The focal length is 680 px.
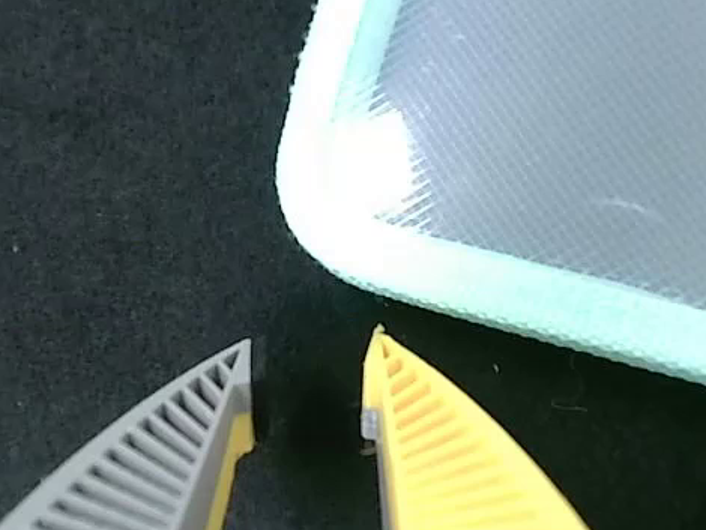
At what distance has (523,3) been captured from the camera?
0.461 feet

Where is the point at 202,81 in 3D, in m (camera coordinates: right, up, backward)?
(-0.031, 0.038, -0.138)

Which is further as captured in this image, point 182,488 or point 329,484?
point 329,484

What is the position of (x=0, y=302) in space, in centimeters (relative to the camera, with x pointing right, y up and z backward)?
(-7.1, -0.8, -13.4)

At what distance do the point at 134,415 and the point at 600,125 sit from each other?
10.3cm

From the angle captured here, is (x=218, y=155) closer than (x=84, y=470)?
No

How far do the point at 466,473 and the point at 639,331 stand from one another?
0.044m

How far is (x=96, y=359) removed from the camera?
0.438 feet

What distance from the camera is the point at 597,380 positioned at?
0.448 ft

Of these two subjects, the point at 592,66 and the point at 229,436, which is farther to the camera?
the point at 592,66

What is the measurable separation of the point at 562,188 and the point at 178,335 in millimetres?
81

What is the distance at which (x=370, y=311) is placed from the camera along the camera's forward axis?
0.136 m

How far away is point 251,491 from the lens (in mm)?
133

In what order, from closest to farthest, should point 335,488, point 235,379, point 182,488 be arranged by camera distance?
point 182,488, point 235,379, point 335,488

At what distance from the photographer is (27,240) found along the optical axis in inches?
5.30

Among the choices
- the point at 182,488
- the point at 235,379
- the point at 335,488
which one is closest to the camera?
the point at 182,488

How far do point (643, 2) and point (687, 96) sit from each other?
2.1 centimetres

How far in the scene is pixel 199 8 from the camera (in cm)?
13.9

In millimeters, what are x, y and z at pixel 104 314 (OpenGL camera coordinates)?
(-50, -10, -134)

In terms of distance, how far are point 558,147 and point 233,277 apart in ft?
0.227

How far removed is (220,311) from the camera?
0.135 metres

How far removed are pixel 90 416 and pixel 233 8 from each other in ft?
0.289

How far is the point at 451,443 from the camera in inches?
3.90
